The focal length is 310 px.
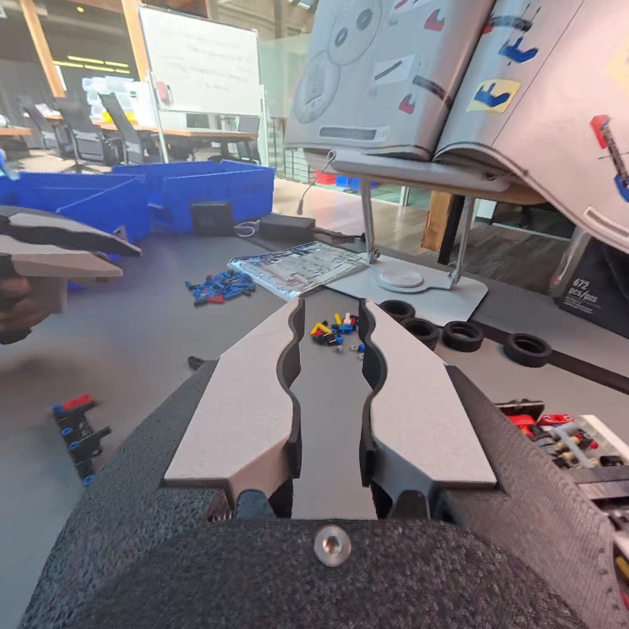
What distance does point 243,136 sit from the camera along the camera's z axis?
3387 millimetres

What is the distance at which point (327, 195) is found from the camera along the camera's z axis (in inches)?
184.80

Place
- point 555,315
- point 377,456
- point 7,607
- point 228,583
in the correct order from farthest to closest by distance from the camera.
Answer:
point 555,315 → point 7,607 → point 377,456 → point 228,583

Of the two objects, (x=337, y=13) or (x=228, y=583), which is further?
(x=337, y=13)

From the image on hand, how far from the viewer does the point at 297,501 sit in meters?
0.191

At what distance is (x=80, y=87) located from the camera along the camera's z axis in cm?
509.6

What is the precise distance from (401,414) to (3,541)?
0.792 ft

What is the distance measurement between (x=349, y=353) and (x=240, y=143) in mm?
4079

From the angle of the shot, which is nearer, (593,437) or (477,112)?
(593,437)

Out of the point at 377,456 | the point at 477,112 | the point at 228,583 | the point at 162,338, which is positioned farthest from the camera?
the point at 162,338

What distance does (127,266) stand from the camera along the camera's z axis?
0.511 metres

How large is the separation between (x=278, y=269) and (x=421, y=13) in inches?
13.18

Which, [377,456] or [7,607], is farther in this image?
[7,607]

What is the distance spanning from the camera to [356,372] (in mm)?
294

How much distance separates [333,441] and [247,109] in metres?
3.444

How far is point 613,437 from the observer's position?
17.3 centimetres

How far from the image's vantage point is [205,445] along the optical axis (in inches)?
2.75

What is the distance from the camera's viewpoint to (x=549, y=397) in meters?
0.262

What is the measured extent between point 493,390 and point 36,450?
1.197ft

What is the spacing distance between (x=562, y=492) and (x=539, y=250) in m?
3.399

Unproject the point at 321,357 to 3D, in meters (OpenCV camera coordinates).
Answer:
(0.009, 0.046, 0.315)

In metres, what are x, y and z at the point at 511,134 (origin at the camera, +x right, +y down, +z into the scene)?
(0.163, -0.146, 0.250)

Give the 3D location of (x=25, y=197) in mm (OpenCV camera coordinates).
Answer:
(-512, -204, 603)
